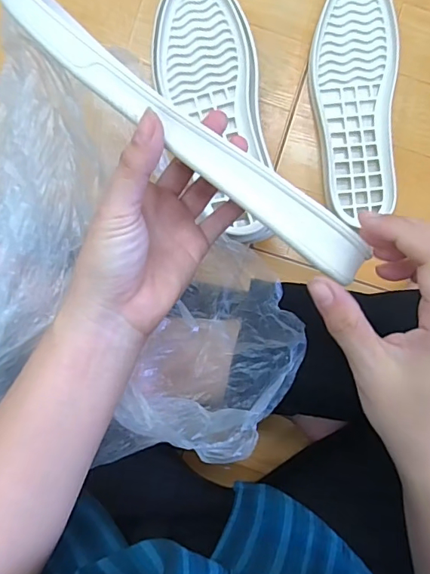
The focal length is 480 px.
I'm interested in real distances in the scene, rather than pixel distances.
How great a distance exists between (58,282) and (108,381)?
7.1 centimetres

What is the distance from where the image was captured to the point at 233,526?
371mm

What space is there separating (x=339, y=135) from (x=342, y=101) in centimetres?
3.9

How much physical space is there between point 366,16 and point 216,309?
0.379 metres

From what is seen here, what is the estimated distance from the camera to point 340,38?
1.762 ft

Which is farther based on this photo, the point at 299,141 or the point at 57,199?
the point at 299,141

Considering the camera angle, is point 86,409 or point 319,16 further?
point 319,16

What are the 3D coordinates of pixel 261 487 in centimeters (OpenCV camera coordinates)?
(4.0, 17.4, 41.3)

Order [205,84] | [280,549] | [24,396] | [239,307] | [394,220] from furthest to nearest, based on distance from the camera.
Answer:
1. [205,84]
2. [239,307]
3. [280,549]
4. [24,396]
5. [394,220]

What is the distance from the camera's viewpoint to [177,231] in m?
0.329

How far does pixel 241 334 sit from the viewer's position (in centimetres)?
41.2

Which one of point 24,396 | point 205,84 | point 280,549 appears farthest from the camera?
point 205,84

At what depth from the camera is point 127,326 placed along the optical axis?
295 millimetres

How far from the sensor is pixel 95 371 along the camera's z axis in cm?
29.3

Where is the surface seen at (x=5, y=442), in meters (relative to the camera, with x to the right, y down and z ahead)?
(-0.120, 0.090, 0.280)

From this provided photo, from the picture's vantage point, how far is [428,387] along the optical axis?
9.69 inches

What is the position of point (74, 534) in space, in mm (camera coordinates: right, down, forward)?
(-109, 191, 373)

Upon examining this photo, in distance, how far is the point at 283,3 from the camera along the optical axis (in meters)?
0.552

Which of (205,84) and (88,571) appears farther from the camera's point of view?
(205,84)

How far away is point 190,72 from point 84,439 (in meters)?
0.387

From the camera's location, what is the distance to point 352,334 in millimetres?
255

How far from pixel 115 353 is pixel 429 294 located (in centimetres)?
18.4
